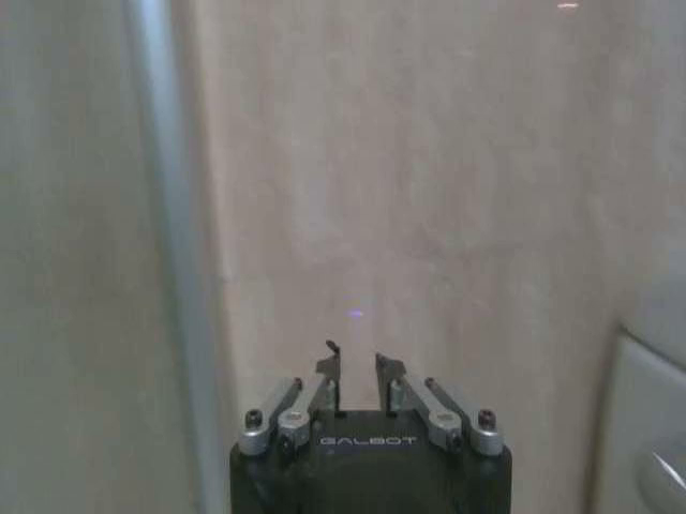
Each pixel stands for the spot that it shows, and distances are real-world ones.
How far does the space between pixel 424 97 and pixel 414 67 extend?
30 mm

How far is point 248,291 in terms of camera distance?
16.70 inches

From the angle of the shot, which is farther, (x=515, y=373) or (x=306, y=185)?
(x=515, y=373)

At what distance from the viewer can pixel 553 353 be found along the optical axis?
0.48 meters

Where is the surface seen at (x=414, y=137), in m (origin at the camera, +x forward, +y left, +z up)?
(0.413, -0.084, 0.110)

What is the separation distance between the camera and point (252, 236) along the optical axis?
40.9cm

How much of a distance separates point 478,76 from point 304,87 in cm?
20.4

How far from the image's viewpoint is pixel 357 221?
1.412 feet

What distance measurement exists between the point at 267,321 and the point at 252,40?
241mm

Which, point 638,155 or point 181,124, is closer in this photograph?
point 181,124

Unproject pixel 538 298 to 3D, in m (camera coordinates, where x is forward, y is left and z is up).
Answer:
(0.475, -0.270, -0.040)

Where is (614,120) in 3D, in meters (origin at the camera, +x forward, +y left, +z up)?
(0.426, -0.338, 0.130)

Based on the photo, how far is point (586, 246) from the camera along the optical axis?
0.46 metres

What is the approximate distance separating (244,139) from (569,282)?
0.44 metres

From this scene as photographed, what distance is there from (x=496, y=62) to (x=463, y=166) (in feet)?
0.31

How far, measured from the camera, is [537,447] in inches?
18.82

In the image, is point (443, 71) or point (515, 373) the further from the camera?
point (515, 373)

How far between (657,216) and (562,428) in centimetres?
24.5

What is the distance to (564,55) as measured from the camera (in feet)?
1.34

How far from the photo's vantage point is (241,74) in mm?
347

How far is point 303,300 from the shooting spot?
0.44m
